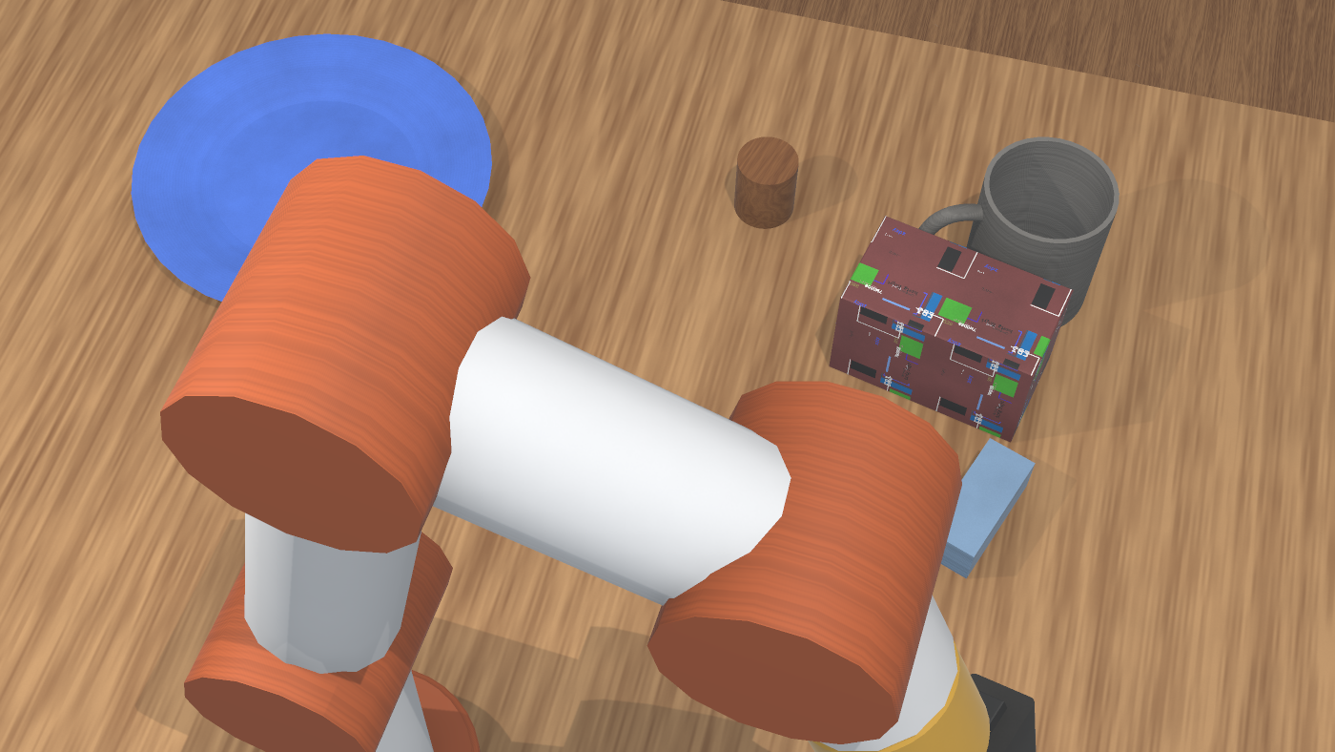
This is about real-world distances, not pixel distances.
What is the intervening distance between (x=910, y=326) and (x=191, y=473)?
21.17 inches

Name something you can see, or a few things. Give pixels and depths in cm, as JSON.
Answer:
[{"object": "block", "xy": [984, 504], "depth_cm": 99.8}, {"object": "box", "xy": [948, 327], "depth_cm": 100.5}]

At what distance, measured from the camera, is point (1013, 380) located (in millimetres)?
1001

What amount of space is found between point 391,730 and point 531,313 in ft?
1.16

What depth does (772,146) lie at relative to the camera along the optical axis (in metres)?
1.11

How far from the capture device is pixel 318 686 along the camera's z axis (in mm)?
716

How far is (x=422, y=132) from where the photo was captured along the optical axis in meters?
1.16

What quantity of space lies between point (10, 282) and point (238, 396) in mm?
672

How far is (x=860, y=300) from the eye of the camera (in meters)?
1.01

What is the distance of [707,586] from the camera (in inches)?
22.10

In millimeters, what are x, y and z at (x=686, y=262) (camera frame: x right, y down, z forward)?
(12, -71, 1118)

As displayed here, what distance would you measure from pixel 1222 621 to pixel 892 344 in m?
0.24

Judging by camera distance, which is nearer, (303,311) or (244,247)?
(303,311)

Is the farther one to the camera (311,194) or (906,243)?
(906,243)

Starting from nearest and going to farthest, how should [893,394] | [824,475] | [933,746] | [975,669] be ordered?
[824,475], [933,746], [975,669], [893,394]

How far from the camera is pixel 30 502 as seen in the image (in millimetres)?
1022

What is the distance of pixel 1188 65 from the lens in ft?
7.85

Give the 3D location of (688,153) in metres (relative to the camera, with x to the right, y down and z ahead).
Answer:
(0.014, -0.145, 1.166)
